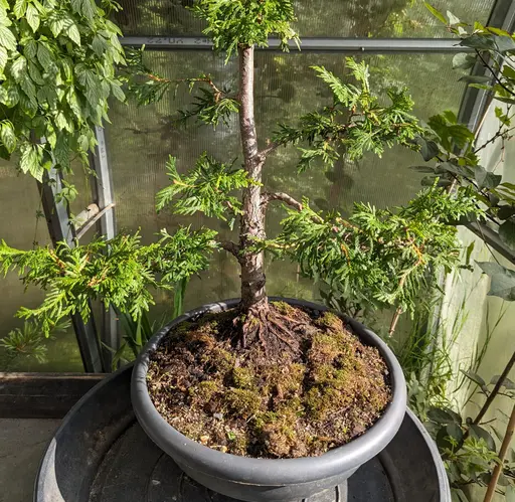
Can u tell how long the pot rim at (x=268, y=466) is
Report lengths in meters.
0.300 m, roughly.
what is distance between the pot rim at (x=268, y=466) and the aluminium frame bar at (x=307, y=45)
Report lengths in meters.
Estimated: 0.702 m.
